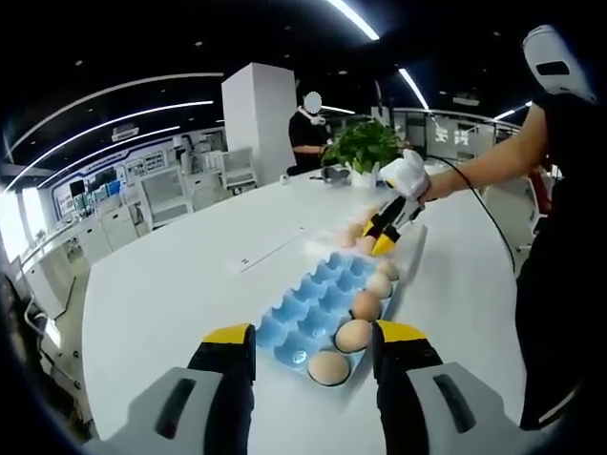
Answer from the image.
Query: Where along the depth axis is the round white desk at (169, 276), counting from the camera in cm?
Result: 41cm
Query: How far from the round white desk at (169, 276) is the spot at (465, 134) in cm?
Result: 664cm
Query: depth from camera for the spot at (289, 250)
I need it in cm.
Result: 48cm
Query: How far is the potted plant at (362, 147) from where the picture was taken in cm?
Result: 78cm
Query: How far do you reckon the spot at (289, 250) is from the potted plant at (362, 147) in cm?
Result: 57cm
Query: How far does the spot at (311, 277) lie from the point of view of this shot in cm?
Result: 33cm
Query: Checking: how far is the spot at (311, 277) from the spot at (323, 297) in cm?
Result: 6cm
Query: Would you say the spot at (227, 170) is behind the spot at (323, 297), depth-wise, from the camera's view?
Result: yes
